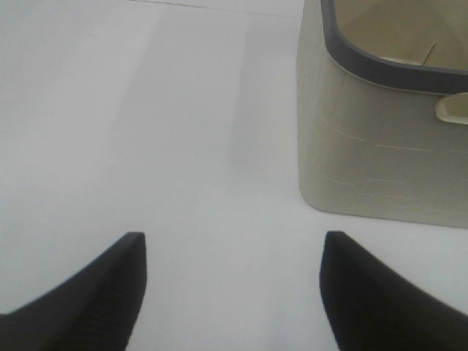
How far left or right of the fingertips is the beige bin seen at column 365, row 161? 4.9 inches to the right
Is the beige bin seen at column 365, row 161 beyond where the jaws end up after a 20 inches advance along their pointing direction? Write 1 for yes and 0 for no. 0
